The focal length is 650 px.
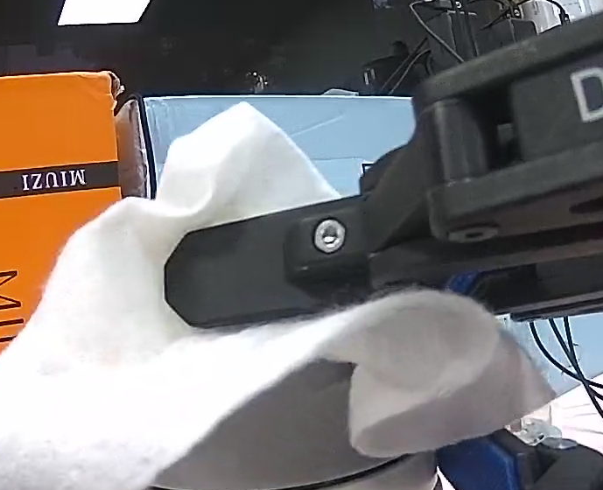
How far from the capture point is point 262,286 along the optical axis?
10.6cm

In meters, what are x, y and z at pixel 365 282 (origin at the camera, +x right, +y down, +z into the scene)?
(0.010, 0.006, 0.098)

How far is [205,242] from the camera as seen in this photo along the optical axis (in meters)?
0.112

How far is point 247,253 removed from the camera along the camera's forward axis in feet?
0.352

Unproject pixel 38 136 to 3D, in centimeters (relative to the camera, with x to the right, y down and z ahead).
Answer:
(-14.2, -6.0, 33.4)

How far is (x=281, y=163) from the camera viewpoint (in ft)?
0.415

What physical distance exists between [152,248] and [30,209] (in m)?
0.249

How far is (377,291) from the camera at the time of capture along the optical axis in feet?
0.322

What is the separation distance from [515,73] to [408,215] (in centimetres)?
2.6

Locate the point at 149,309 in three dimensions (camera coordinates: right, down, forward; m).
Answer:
(-0.026, 0.011, 0.111)

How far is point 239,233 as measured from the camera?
0.358ft

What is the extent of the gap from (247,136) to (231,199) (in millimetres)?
13

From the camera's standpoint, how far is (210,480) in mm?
103

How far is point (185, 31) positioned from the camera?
270.8 centimetres

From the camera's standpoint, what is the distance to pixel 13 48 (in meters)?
2.310
